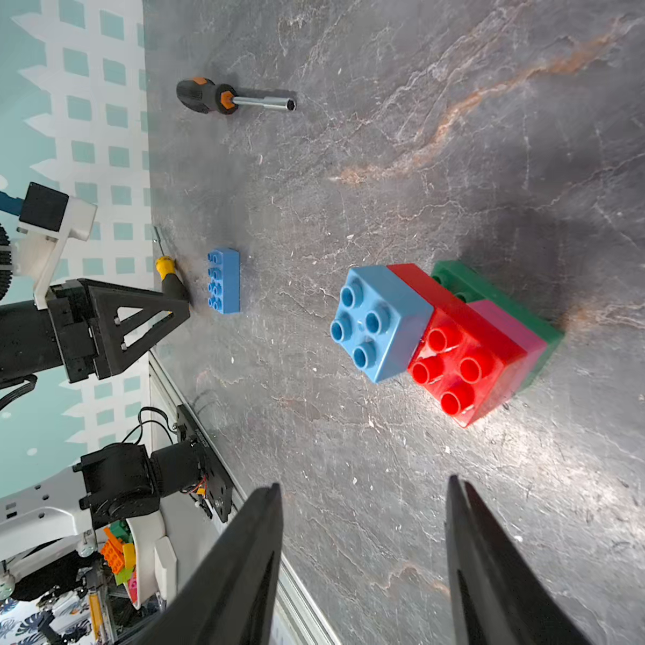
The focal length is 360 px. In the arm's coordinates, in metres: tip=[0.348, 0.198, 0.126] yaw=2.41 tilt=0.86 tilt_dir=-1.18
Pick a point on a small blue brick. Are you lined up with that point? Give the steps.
Small blue brick: at (381, 321)
Where the gripper would land, going straight down: (536, 403)
Offset right in the image ≈ -0.026 m
Offset up in the image ≈ 0.042 m
Image right, in the arm's axes = (cos(yaw), sin(yaw)) = (cos(2.41), sin(2.41)) = (-0.744, 0.668)
Image up, in the arm's axes = (-sin(yaw), cos(yaw)) = (-0.668, -0.744)
Move = offset right × image right + offset up × image up = -0.026 × (-0.744, 0.668) + 0.042 × (-0.668, -0.744) = (-0.009, -0.049) m
Goal = tip + move = (0.348, 0.198) + (-0.009, -0.049) = (0.339, 0.149) m
Length of the move = √((-0.009)² + (-0.049)²) = 0.050 m
Lined up (within 0.02 m)? 0.050 ≥ 0.02, so no
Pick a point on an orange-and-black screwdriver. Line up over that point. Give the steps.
Orange-and-black screwdriver: at (205, 97)
Where the gripper would land, going straight down: (536, 403)
Offset right in the image ≈ -0.321 m
Offset up in the image ≈ 0.213 m
Image right, in the arm's axes = (cos(yaw), sin(yaw)) = (cos(2.41), sin(2.41)) = (-0.744, 0.668)
Image up, in the arm's axes = (-sin(yaw), cos(yaw)) = (-0.668, -0.744)
Move = offset right × image right + offset up × image up = -0.321 × (-0.744, 0.668) + 0.213 × (-0.668, -0.744) = (0.097, -0.373) m
Goal = tip + move = (0.348, 0.198) + (0.097, -0.373) = (0.445, -0.175) m
Length of the move = √(0.097² + (-0.373)²) = 0.385 m
Lined up before the move (within 0.02 m)? 0.385 ≥ 0.02, so no
